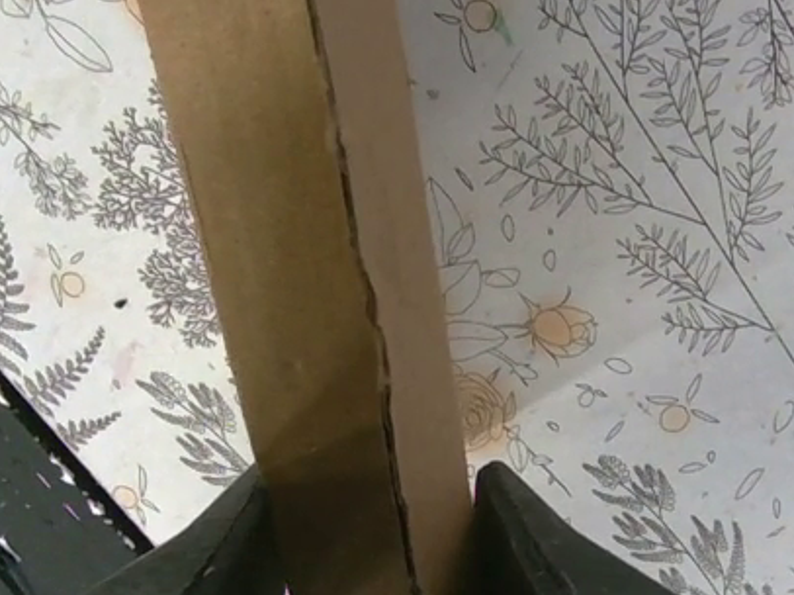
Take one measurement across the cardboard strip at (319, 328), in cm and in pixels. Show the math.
True size ≈ 3.1 cm
Edge pixels: (228, 342), (441, 310)
Size in pixels = √((441 - 228)² + (342 - 310)²) = 215 px
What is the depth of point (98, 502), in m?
0.282
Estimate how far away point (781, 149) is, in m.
0.231
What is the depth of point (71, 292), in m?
0.253
